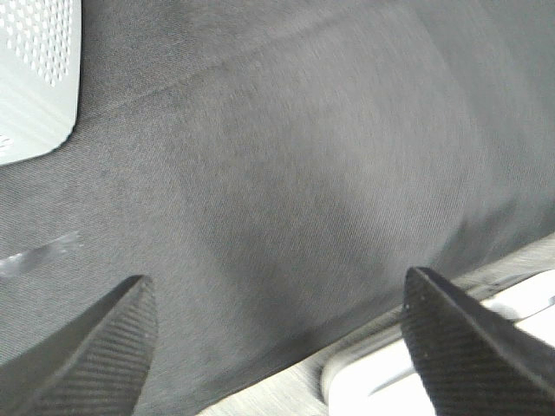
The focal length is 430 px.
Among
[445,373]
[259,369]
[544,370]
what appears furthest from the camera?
[259,369]

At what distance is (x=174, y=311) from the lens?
36.4 centimetres

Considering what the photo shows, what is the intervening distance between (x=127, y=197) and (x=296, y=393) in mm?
221

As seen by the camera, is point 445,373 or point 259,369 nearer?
point 445,373

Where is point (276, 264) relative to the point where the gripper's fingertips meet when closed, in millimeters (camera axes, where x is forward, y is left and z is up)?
(251, 0, -34)

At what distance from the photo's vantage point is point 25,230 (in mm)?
382

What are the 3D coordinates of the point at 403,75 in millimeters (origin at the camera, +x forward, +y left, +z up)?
(408, -121, 107)

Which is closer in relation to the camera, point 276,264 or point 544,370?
point 544,370

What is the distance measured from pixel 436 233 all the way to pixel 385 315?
3.34 inches

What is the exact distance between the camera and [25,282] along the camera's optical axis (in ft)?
1.22

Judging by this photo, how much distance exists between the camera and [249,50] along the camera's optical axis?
1.358 feet

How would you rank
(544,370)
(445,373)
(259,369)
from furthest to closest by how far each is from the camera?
1. (259,369)
2. (445,373)
3. (544,370)

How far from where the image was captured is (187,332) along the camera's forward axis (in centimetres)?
36.1

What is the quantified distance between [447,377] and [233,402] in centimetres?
29.4

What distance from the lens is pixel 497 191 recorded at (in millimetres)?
383

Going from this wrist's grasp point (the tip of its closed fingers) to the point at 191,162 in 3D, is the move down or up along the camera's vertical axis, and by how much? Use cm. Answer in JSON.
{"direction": "up", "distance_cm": 5.6}

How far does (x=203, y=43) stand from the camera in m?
0.42

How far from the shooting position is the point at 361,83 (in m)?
0.41

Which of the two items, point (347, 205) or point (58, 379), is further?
point (347, 205)

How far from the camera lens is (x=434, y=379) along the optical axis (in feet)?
0.34

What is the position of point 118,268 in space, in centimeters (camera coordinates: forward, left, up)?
(37.3, 13.6, -6.9)

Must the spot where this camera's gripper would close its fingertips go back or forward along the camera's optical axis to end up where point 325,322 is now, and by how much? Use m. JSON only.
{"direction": "forward", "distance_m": 0.240}

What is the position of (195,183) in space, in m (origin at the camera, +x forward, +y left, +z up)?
(0.388, 0.073, 0.005)

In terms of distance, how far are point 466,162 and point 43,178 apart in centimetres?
38.3

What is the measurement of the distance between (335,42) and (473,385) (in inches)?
14.82

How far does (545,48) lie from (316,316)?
13.04 inches

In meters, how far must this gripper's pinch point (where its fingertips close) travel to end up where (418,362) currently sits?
0.04
